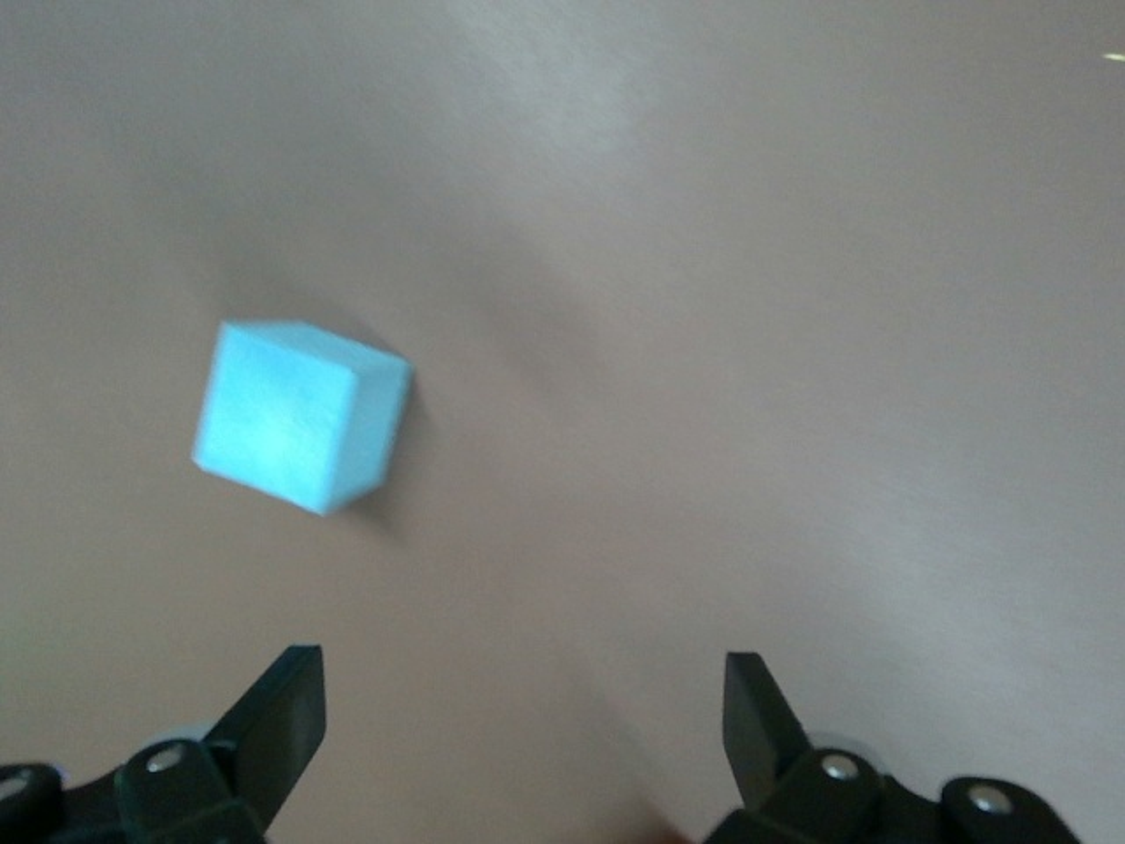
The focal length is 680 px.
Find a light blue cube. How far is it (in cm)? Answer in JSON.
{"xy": [303, 405], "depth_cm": 27.0}
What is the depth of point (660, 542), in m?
0.319
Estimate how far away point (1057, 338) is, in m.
0.282
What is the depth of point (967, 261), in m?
0.283
